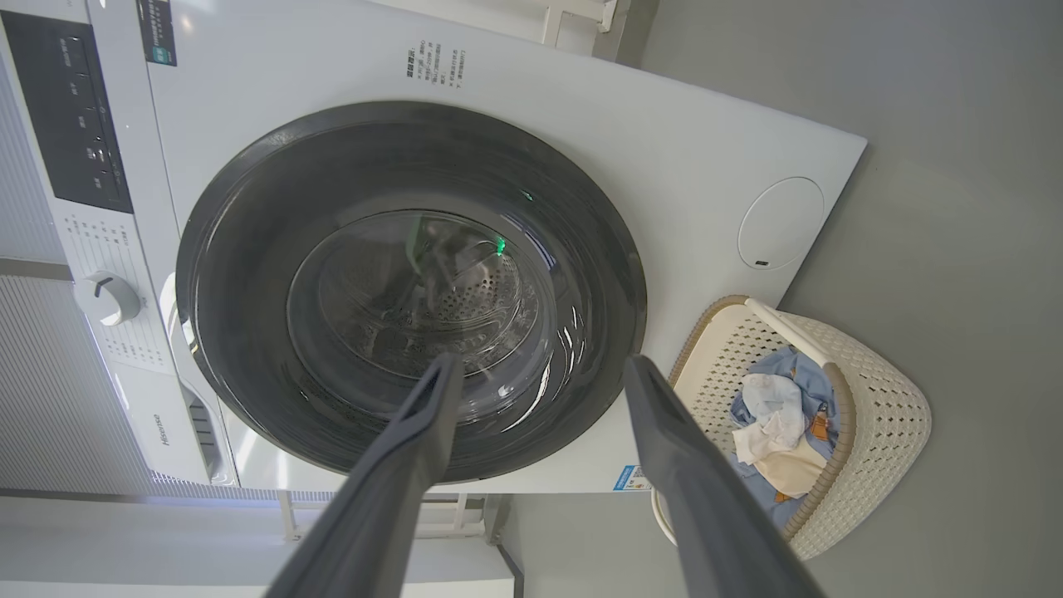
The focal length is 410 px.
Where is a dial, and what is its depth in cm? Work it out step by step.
Location: (106, 296)
Endpoints: (96, 272), (118, 324)
Span in pixels = √((118 - 96)² + (324 - 272)²) = 56 px
Physical span ≈ 5.2 cm
Depth = focal length · physical span / span in pixels = 410 · 5.2 / 56 = 38.1 cm
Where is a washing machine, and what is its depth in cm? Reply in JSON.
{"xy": [680, 140], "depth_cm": 37.5}
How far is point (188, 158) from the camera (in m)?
0.32
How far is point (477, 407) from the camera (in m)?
0.51
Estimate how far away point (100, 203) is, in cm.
33.1
